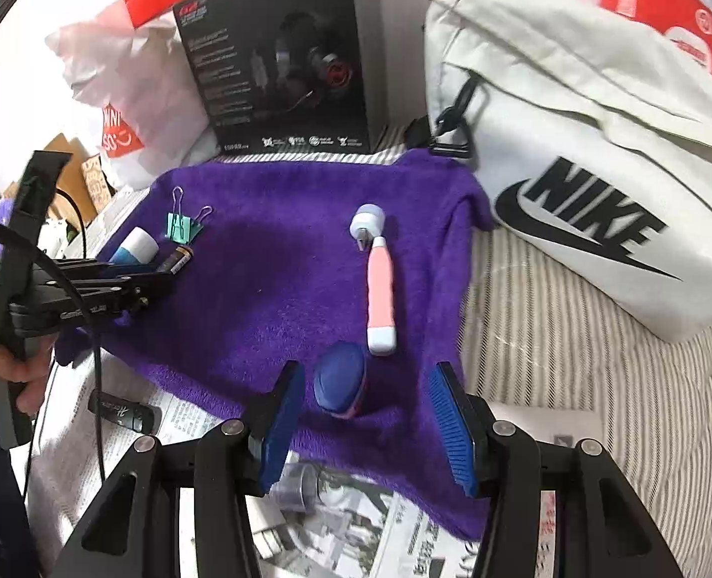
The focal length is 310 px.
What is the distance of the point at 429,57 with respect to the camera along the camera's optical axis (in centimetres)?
17.6

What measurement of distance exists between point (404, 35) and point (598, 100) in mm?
239

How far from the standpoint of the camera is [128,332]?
21.0 cm

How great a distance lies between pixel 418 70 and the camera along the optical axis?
292 mm

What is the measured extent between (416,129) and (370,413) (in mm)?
296

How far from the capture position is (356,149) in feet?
1.047

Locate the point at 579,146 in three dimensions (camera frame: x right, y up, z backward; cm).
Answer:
(13.1, 8.5, -13.1)

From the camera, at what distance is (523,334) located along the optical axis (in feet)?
0.582

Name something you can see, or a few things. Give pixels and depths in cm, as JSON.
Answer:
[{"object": "purple towel", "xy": [271, 270], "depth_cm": 22.8}, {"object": "striped bed", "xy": [587, 350], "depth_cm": 16.1}]

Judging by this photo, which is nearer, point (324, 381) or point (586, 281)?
point (324, 381)

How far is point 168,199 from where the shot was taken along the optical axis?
0.966 feet

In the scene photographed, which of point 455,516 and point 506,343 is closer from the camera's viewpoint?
point 455,516

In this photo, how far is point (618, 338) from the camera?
16.0 cm

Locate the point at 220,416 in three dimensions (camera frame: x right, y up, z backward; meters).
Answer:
(-0.069, -0.064, -0.135)

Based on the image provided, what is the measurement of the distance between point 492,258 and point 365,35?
0.239 m

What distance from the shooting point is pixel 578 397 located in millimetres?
145

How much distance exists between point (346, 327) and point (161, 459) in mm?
139
